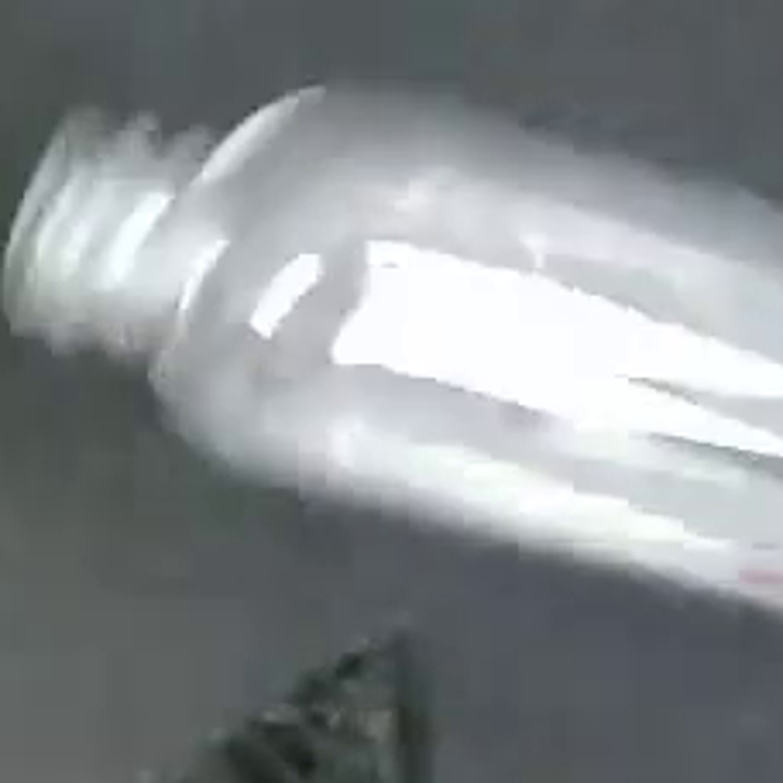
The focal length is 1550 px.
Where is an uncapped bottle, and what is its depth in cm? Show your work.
Location: (609, 369)
Edges: (537, 549), (645, 165)
Size in the image = sqrt((645 - 537)^2 + (549 - 165)^2) = 399 px
Real size: about 5.0 cm
Depth = focal length * real size / size in the image = 1550 * 5.0 / 399 = 19.4 cm
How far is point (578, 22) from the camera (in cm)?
16.7
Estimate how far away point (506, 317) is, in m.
0.182
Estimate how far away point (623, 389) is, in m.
0.185
